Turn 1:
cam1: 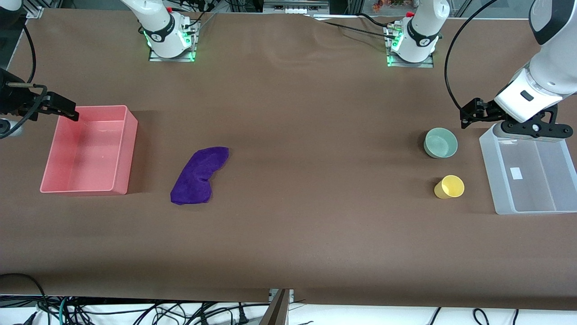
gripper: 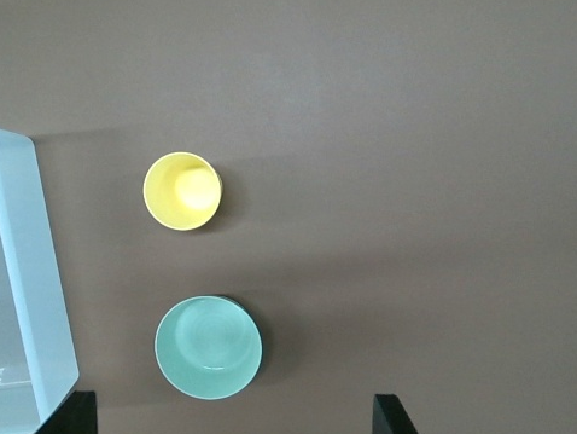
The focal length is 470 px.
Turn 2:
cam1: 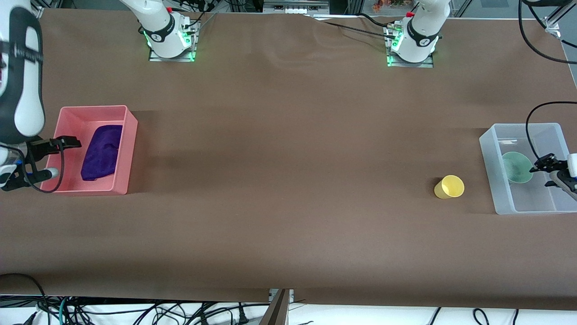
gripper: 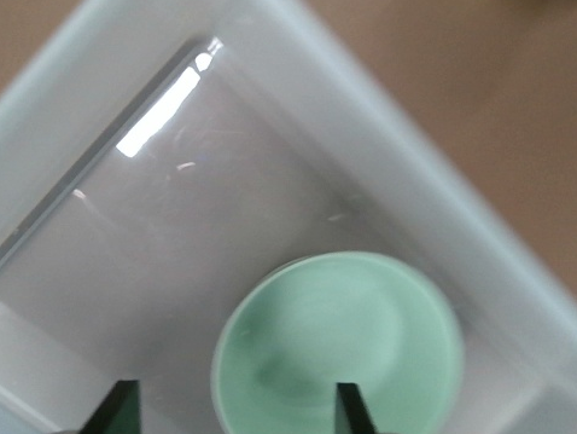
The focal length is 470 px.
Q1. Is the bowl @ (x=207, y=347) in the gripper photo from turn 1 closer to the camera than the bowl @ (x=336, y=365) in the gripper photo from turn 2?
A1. no

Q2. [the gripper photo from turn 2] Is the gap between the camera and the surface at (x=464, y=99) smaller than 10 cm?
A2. no

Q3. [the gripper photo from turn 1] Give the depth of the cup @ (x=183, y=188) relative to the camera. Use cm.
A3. 53.2 cm

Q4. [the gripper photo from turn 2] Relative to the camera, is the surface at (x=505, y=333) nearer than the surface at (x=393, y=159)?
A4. no

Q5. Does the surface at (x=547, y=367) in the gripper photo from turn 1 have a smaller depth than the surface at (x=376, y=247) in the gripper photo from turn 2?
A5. no

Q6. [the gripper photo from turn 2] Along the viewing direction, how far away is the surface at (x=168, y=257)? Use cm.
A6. 25.1 cm

